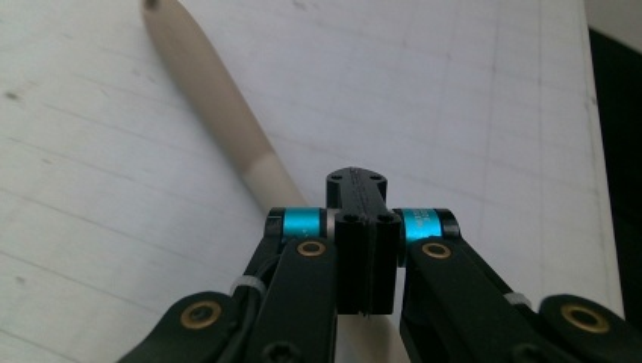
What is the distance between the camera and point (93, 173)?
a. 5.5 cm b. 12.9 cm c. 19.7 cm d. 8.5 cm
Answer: b.
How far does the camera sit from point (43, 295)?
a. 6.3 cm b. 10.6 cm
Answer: b.
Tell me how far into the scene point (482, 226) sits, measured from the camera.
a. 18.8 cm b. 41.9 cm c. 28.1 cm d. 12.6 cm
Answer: d.
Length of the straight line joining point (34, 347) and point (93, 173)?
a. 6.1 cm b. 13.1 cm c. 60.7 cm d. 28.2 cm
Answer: a.
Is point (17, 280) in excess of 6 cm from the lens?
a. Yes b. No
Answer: a.
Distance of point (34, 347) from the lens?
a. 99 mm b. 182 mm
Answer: a.
